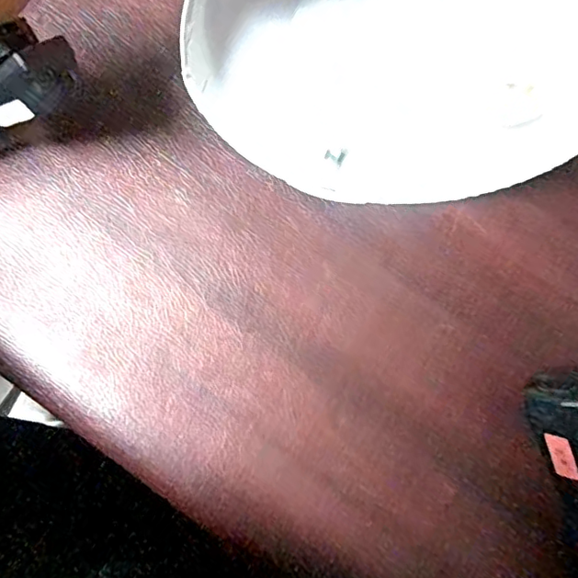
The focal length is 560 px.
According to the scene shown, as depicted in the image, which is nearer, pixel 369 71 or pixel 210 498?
pixel 369 71

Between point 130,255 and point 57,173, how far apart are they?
71mm

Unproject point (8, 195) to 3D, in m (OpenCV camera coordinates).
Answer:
(-0.176, -0.058, 0.334)

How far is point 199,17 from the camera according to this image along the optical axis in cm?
24.2

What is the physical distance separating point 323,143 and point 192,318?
133 mm

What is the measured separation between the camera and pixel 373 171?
34.5 centimetres

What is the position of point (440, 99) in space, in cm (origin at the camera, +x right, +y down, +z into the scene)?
(8.2, -10.4, 30.1)

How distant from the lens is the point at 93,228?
13.34 inches

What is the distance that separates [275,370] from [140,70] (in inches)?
8.32

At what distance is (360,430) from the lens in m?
0.347

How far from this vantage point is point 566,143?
290 millimetres

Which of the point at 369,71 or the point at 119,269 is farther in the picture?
the point at 119,269

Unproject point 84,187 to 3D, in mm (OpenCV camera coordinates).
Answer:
(-130, -64, 340)

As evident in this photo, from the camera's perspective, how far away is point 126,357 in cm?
33.5

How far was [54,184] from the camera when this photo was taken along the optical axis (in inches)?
13.31

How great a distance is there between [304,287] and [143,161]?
0.424ft

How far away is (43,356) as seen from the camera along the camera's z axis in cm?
32.9

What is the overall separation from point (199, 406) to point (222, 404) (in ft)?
0.044

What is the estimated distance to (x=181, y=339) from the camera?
0.338 metres

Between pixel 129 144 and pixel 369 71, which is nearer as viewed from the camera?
pixel 369 71

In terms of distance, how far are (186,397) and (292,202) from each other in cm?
13.5
